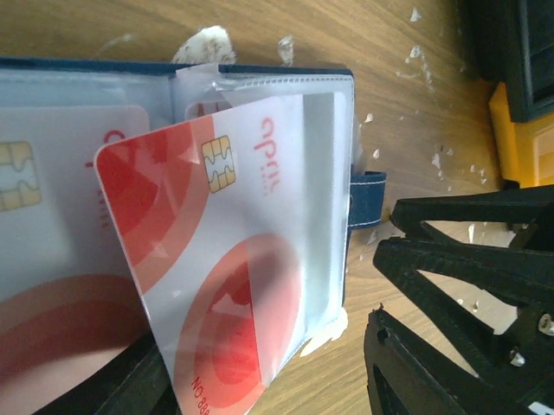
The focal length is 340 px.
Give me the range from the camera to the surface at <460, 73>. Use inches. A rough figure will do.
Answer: 8
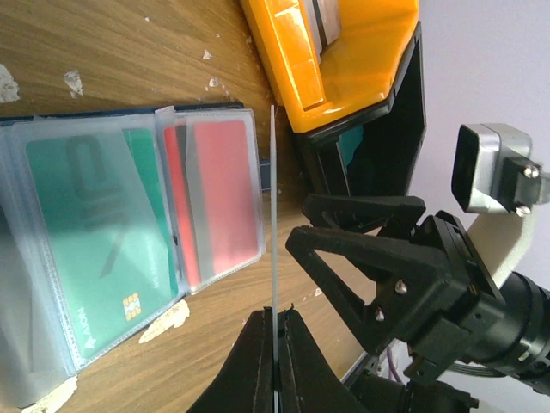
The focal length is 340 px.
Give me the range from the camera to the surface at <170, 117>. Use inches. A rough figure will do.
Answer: 6
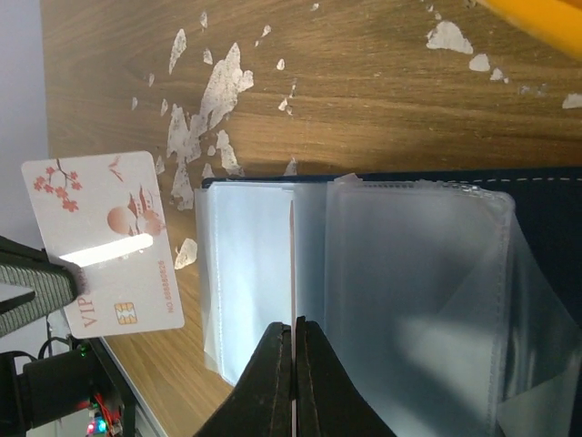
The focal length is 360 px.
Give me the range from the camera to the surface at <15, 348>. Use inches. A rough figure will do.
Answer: 24
